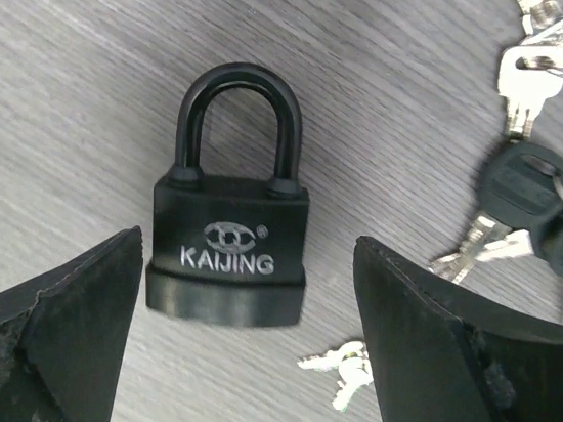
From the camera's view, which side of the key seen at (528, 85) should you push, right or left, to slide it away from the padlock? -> Left.
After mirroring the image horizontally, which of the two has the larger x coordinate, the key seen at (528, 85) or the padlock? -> The padlock.
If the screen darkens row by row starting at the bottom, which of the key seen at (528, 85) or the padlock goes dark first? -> The padlock.
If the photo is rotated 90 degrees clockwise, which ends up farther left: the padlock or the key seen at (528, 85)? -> The padlock.
